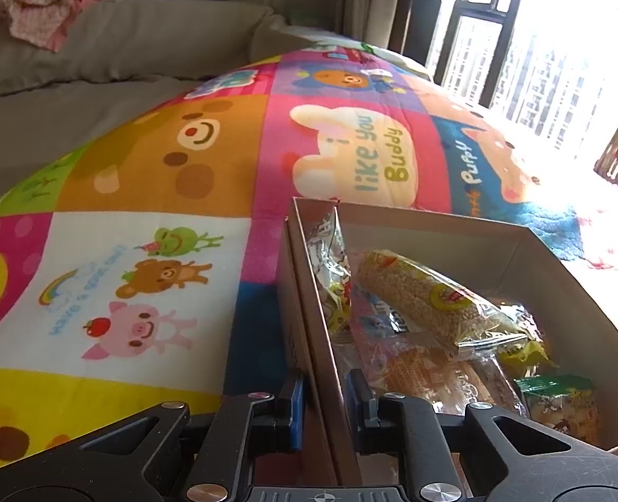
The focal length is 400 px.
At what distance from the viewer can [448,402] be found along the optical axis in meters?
0.152

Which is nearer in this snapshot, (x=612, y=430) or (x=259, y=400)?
(x=259, y=400)

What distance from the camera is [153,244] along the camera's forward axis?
1.076ft

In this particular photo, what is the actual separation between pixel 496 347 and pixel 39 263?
0.366m

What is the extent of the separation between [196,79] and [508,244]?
3.704ft

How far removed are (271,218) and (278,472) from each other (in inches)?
9.59

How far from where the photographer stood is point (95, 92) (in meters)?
0.929

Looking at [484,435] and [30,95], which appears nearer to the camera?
[484,435]

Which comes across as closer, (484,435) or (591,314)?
(484,435)

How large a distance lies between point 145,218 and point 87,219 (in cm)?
6.0

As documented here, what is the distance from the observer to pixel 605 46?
1.746 metres

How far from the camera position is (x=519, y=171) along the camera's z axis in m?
0.441

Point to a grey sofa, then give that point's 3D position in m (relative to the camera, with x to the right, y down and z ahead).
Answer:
(5, 108), at (-0.849, -0.417, 0.814)

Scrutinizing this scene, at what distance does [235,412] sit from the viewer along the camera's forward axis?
0.085m

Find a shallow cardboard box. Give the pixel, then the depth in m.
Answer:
(582, 304), 0.219 m

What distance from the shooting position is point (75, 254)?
310mm

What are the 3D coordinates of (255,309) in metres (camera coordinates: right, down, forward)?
(-0.035, 0.038, 0.255)

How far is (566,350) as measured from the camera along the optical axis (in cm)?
22.0

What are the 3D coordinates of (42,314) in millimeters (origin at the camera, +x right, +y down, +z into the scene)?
(-193, 42, 236)

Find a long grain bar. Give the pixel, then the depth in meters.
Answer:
[423,299], 0.194 meters
